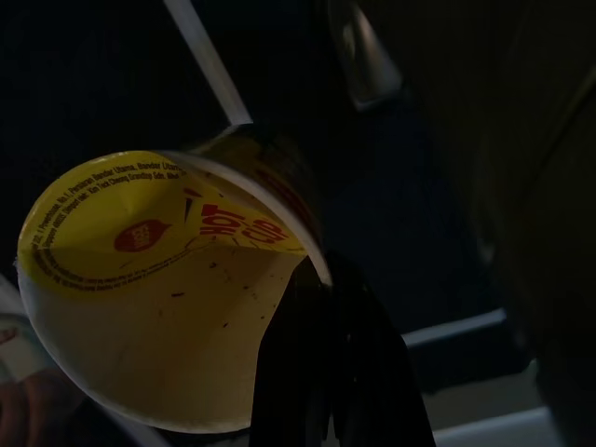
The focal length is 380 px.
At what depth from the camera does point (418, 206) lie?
0.556 m

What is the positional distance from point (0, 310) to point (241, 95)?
63.8cm

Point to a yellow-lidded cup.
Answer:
[159,290]

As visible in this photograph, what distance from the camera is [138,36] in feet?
1.586

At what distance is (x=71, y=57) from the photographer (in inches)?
19.69

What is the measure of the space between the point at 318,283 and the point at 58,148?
0.609 meters

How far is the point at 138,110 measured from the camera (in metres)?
0.522

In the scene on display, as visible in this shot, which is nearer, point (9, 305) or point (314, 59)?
point (314, 59)

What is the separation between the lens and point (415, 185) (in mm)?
540

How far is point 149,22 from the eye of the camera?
1.562 ft

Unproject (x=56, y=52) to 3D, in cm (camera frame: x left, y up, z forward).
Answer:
(32.4, 22.4, 49.9)

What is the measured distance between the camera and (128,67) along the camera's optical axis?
50.0 centimetres

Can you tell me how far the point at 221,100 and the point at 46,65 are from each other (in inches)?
9.46

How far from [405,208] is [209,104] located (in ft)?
1.027

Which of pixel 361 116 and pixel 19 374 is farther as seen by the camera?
pixel 19 374

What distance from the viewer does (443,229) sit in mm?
577

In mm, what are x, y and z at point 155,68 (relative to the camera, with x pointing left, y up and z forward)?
(192, 202, 498)
